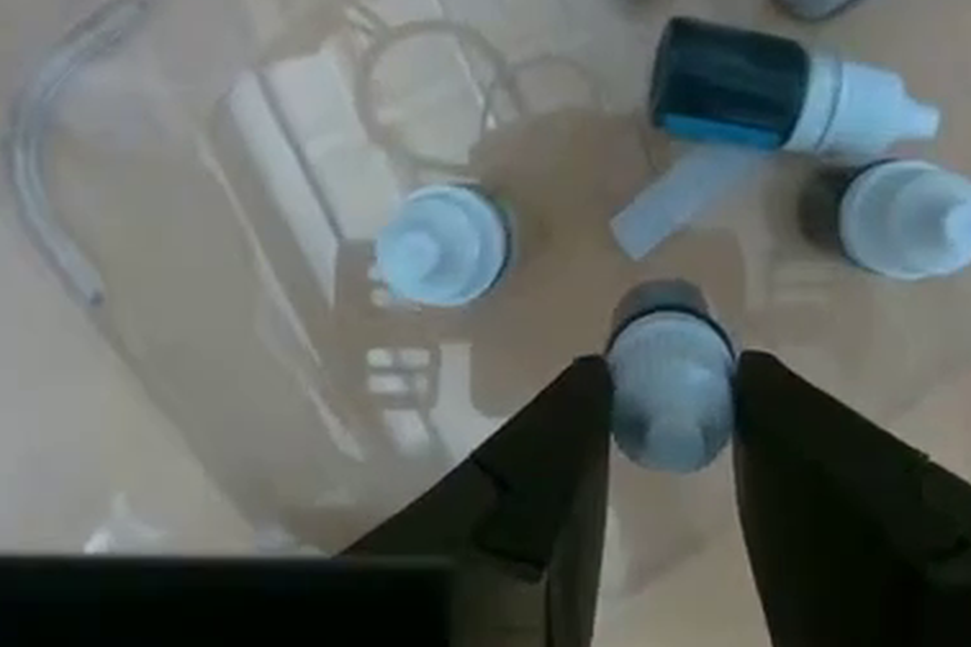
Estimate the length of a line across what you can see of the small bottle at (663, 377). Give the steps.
Real size ≈ 1.4 cm
Edges: (612, 377), (733, 377)
Apparent size = 733 - 612 = 121 px
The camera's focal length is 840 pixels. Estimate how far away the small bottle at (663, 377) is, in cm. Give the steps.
Distance from the camera = focal length × real size / apparent size = 840 × 1.4 / 121 = 9.7 cm
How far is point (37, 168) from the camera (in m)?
0.162
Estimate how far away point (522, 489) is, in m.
0.067
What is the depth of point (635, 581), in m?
0.170
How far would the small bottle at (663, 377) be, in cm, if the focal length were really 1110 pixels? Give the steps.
Distance from the camera = focal length × real size / apparent size = 1110 × 1.4 / 121 = 12.8 cm
